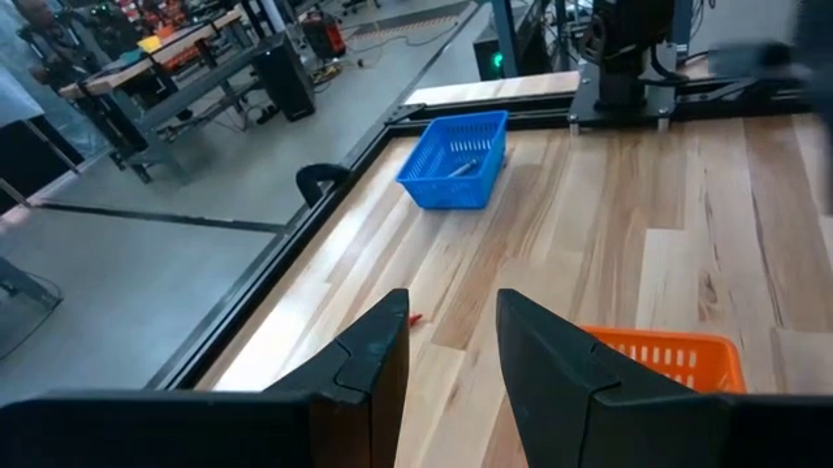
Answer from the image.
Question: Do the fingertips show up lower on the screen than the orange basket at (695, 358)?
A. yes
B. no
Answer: B

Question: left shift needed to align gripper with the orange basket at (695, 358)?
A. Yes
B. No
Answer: B

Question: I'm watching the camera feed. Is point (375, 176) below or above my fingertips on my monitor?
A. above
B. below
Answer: A

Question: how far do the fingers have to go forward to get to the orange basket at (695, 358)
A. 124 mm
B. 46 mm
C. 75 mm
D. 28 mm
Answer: A

